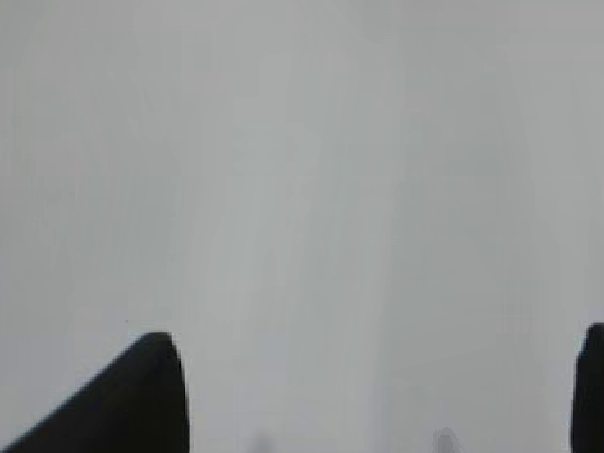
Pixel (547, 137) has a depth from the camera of 0.363 meters.
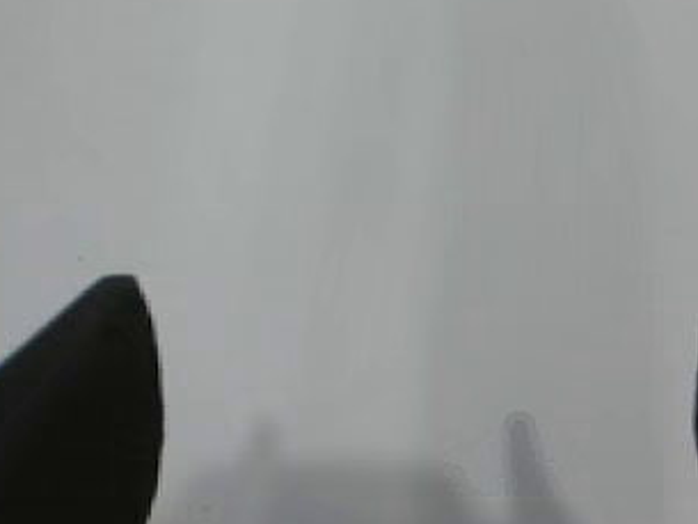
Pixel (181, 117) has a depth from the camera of 0.347 meters.
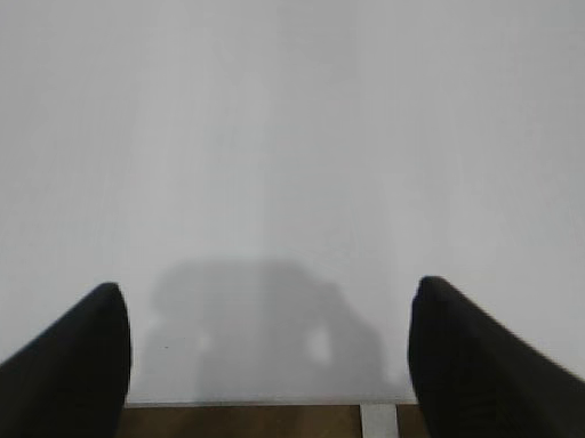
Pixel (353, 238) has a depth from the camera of 0.288 meters.
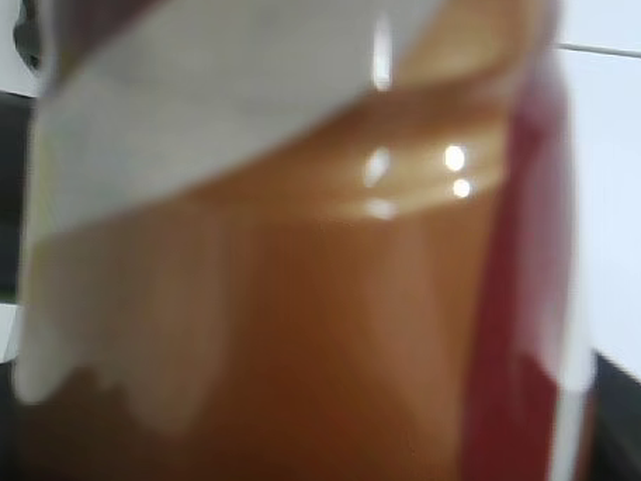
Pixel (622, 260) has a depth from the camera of 0.491 meters.
